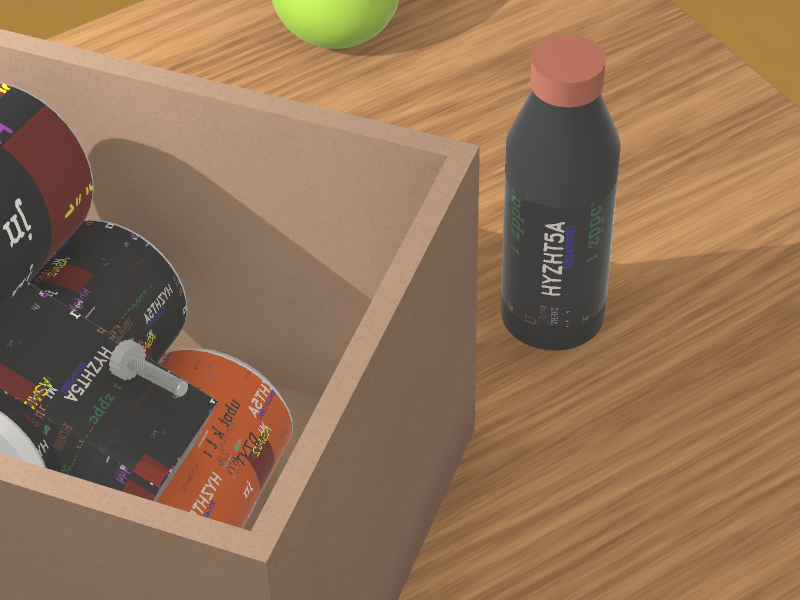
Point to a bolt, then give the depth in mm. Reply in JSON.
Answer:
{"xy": [135, 364], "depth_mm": 697}

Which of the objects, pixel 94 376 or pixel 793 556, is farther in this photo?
pixel 793 556

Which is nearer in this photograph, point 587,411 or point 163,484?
point 163,484

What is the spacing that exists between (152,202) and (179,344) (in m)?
0.09

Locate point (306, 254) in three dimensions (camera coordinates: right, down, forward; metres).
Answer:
(-0.038, -0.019, 0.775)

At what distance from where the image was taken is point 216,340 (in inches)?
33.06

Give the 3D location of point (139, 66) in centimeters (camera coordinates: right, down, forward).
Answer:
(-10.2, -9.2, 74.2)

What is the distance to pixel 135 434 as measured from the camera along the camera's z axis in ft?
2.28

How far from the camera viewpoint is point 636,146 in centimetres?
95.4

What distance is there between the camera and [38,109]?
72.7cm

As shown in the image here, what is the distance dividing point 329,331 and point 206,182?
88mm

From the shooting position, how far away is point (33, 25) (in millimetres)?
2167

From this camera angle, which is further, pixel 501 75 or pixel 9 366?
pixel 501 75

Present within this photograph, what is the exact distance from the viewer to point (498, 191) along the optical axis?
93.4 cm

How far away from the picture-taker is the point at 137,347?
2.296 ft

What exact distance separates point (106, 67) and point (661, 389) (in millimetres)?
287

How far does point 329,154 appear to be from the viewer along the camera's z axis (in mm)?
727

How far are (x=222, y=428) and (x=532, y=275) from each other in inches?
6.39
